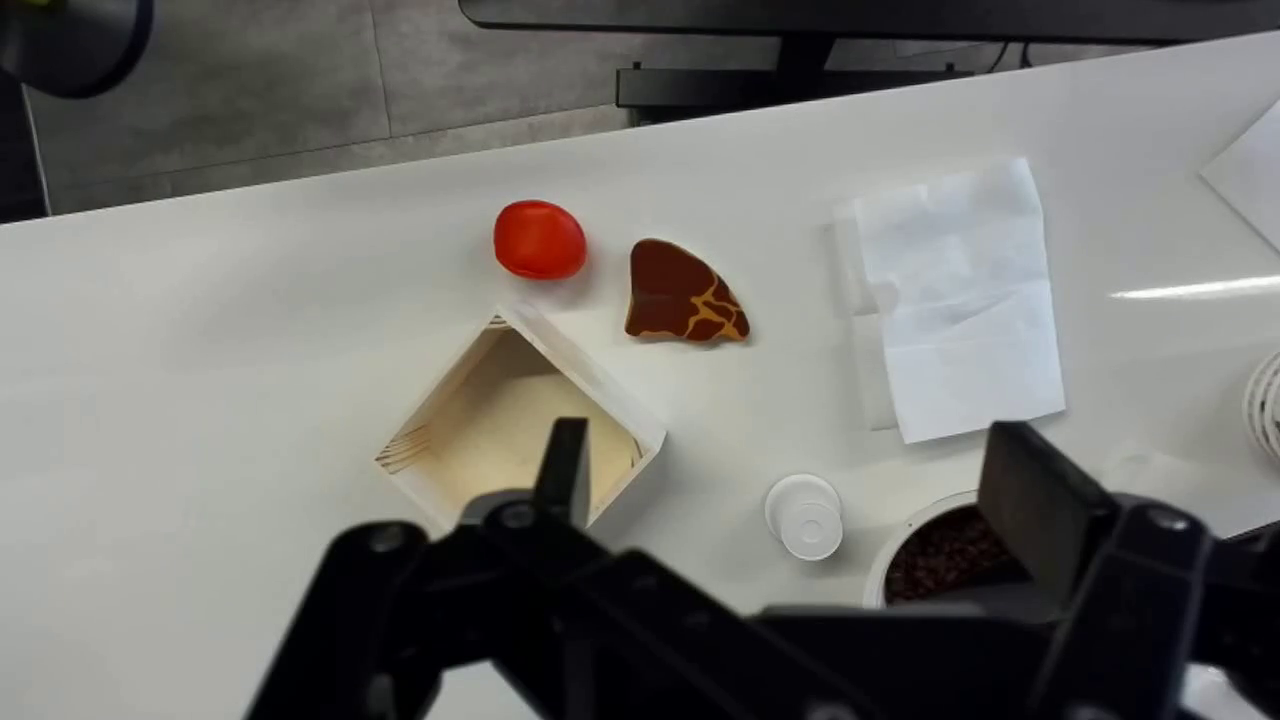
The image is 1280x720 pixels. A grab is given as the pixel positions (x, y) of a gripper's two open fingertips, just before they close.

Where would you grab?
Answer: [[494, 210], [598, 274]]

